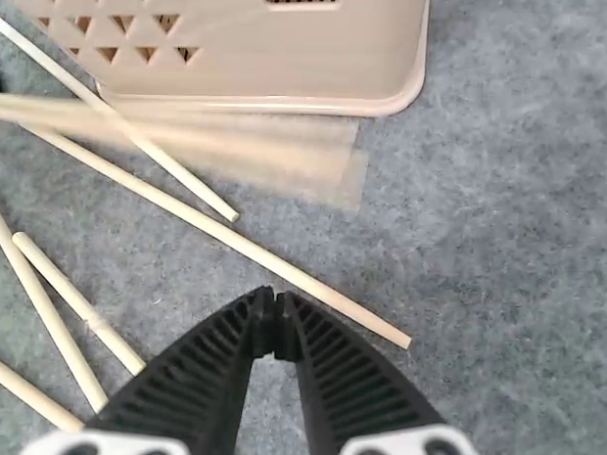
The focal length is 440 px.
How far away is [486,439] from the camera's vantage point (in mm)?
137

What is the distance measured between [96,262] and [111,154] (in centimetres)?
4.8

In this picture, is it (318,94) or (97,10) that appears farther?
(318,94)

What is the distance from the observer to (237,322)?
0.115m

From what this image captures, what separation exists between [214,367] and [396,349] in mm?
75

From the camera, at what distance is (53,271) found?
0.586 ft

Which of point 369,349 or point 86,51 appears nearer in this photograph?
point 369,349

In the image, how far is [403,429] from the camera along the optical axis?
0.081 metres

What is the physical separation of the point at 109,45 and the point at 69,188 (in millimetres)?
66

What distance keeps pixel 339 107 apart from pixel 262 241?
0.061 m

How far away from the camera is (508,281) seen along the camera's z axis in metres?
0.150

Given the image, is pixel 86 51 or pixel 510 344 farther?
pixel 86 51

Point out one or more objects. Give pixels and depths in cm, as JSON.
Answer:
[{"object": "translucent sleeve", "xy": [282, 157], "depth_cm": 17.8}]

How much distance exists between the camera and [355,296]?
0.516 feet

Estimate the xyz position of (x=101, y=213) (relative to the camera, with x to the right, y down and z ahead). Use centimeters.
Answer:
(-8.4, -0.6, 18.5)

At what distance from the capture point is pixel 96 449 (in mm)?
72

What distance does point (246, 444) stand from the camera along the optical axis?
0.149 meters

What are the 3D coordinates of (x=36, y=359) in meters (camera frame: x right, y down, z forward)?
(-0.102, 0.051, 0.171)
